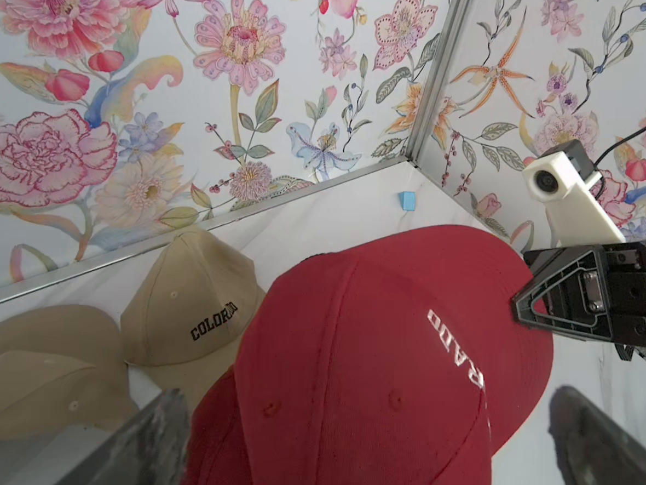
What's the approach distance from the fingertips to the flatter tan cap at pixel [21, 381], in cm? 17.2 cm
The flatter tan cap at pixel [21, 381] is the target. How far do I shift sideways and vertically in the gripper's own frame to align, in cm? left: 32.6 cm, down: 20.7 cm
